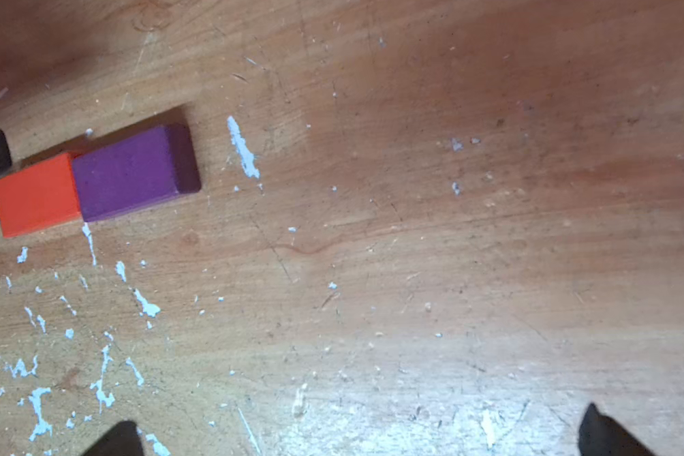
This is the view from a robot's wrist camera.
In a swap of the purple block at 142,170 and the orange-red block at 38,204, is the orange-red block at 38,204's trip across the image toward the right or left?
right
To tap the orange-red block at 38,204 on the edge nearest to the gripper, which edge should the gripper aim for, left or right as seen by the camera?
right
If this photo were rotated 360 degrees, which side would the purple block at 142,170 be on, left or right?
left
